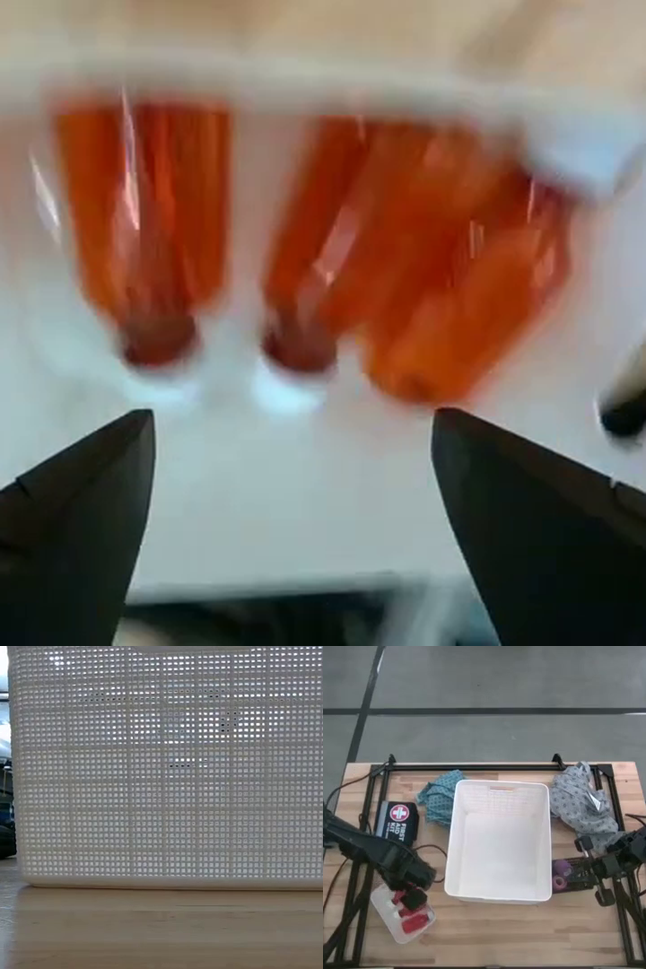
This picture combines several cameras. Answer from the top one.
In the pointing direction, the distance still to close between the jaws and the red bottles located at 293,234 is 3.3 inches.
